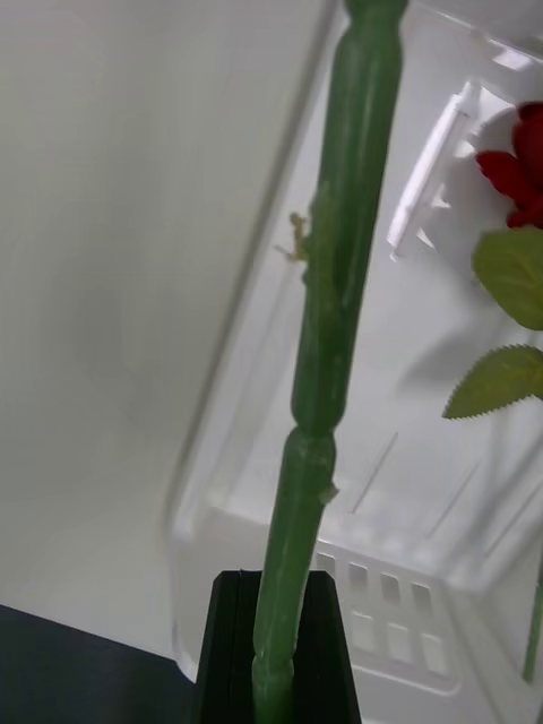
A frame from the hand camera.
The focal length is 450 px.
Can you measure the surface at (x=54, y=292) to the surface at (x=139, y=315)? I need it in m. 0.056 m
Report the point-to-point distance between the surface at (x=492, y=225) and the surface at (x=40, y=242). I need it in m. 0.261 m
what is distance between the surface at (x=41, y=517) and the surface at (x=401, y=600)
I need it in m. 0.287 m
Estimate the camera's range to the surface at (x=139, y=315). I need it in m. 0.283 m
